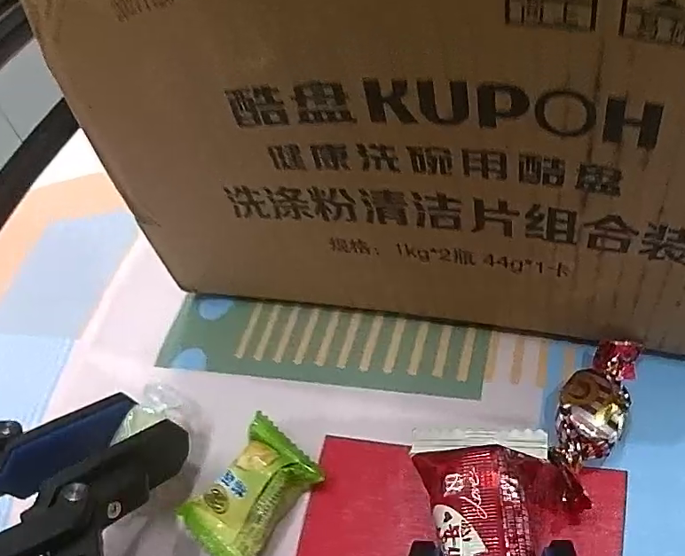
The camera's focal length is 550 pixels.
Operator: what is distance of the green packet seen at (246, 490) to the camera
A rough figure will do.
Robot: I'd say 16 centimeters.
Operator: Tell me how far into the scene the cardboard box seen at (483, 154) sits, measured from the camera. A rough figure will do.
Robot: Roughly 13 centimeters from the viewpoint.
Operator: Need depth of the red snack packet seen at (485, 540) from the camera. A rough figure will do.
Robot: It's 10 centimeters away.
Operator: From this vantage point, how far off is point (577, 248)? A rough figure will do.
Robot: It's roughly 14 centimeters from the lens.
Operator: Can you measure the green packet seen at (246, 490) to point (117, 219)? A rough figure will do.
Robot: Just about 21 centimeters.
Operator: Estimate depth: point (203, 390). A rough figure will do.
Robot: That's 20 centimeters.
Operator: In this picture, how far from the camera is point (678, 118)? A rough figure will do.
Robot: Estimated at 9 centimeters.
Operator: Which one is farther, camera-wise: point (373, 231) or point (241, 254)?
Robot: That's point (241, 254).
